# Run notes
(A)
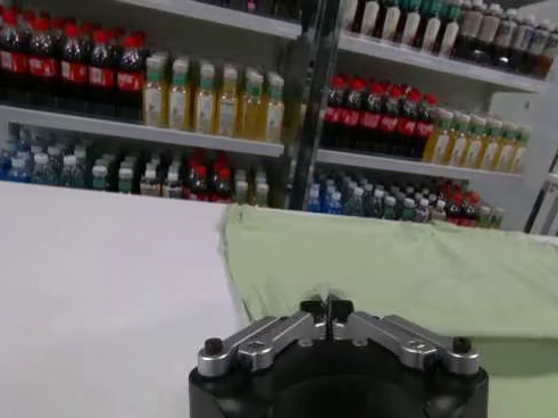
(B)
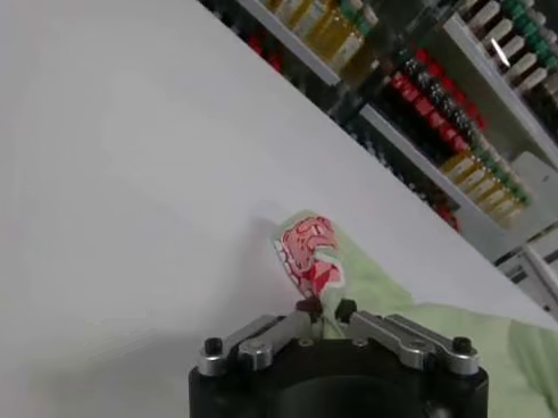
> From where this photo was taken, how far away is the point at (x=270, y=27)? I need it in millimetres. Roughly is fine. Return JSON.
{"estimate_mm": 1104}
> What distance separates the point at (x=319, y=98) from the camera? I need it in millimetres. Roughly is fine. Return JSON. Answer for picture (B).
{"estimate_mm": 1258}
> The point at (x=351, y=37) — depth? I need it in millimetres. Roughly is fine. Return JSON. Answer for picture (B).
{"estimate_mm": 1136}
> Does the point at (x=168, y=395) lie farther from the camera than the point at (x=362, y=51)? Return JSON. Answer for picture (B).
{"estimate": false}
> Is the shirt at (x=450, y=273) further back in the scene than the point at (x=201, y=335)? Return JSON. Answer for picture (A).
{"estimate": true}
